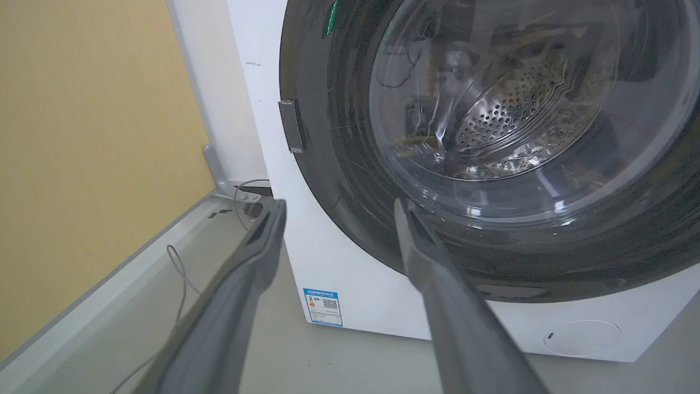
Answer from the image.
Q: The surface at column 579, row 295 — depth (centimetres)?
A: The camera is 33.3 centimetres from the surface at column 579, row 295.
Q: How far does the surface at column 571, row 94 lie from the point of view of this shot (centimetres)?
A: 30.5 centimetres from the camera.
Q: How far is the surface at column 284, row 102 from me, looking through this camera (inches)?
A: It's about 11.6 inches away.
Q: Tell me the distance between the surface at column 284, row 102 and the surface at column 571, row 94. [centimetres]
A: About 32.8 centimetres apart.
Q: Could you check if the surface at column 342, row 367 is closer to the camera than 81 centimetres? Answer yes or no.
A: yes
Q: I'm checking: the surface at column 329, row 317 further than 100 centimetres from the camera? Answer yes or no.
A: no
